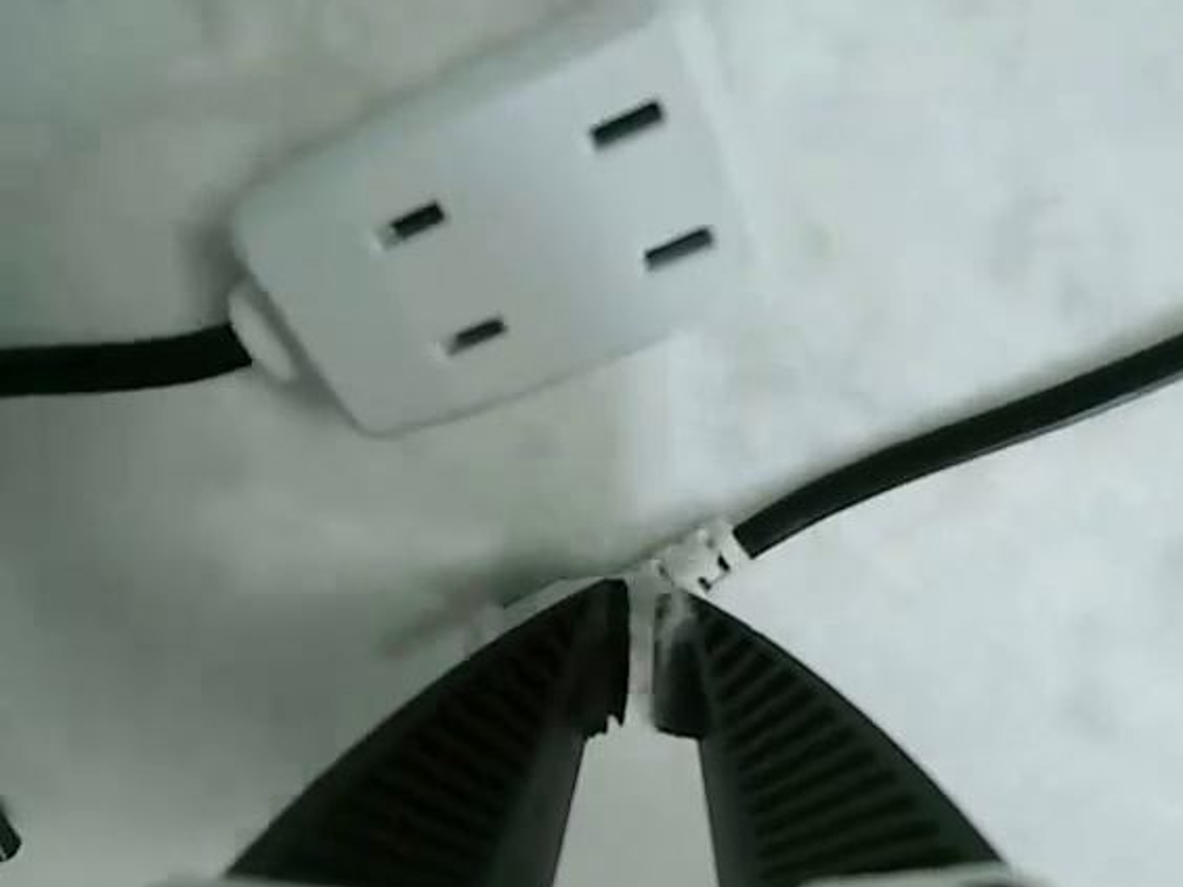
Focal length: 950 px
- closer one? the two-prong plug / the white outlet socket
- the white outlet socket
- Width of the white outlet socket please.
- 33mm
- The white outlet socket — how long is it?
- 54mm
